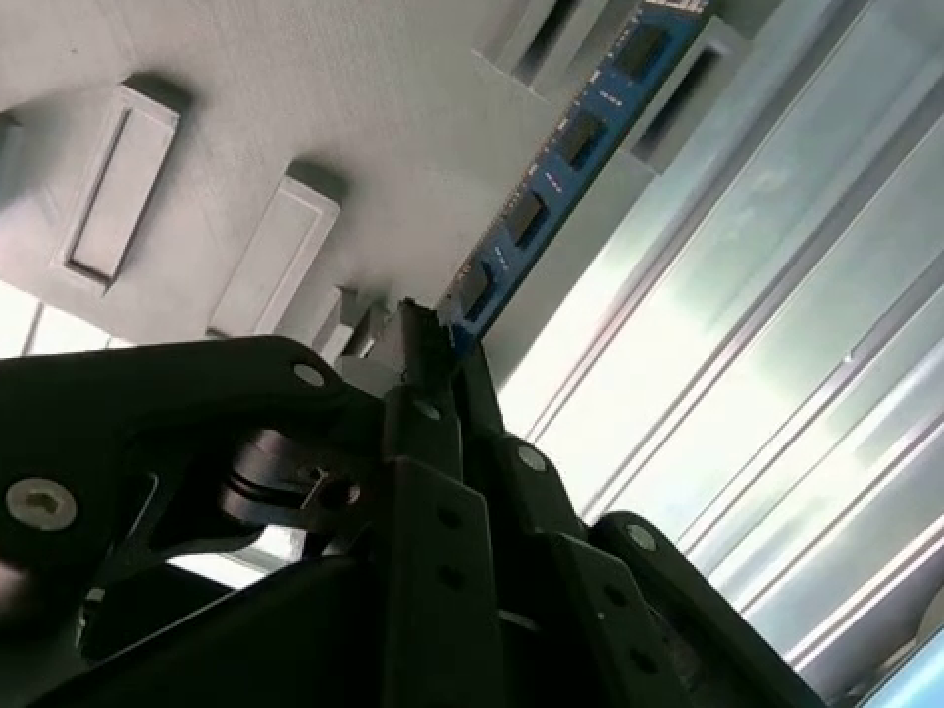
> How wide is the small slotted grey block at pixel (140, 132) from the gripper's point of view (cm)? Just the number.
1.6
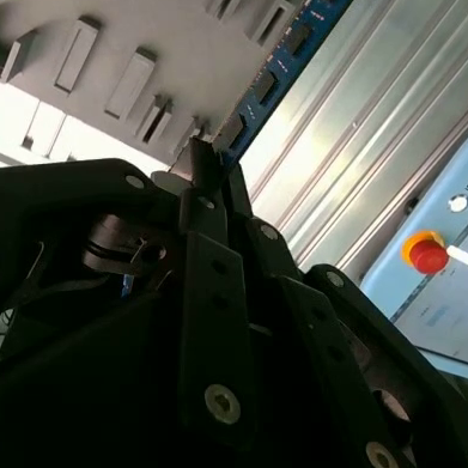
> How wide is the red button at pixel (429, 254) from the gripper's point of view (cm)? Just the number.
2.9
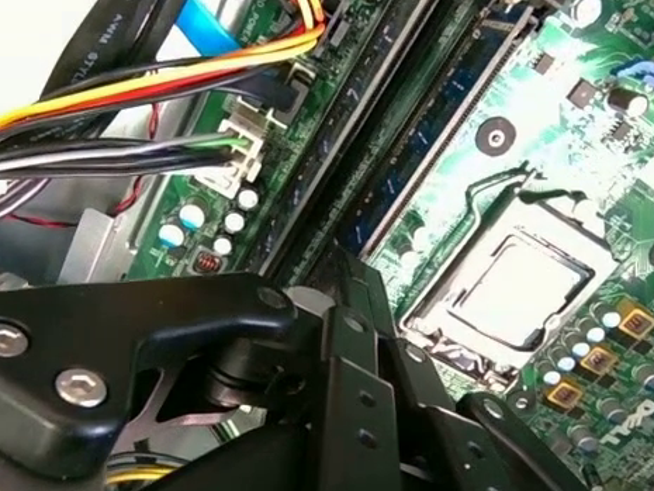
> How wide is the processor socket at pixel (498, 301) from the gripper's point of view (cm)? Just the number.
6.4
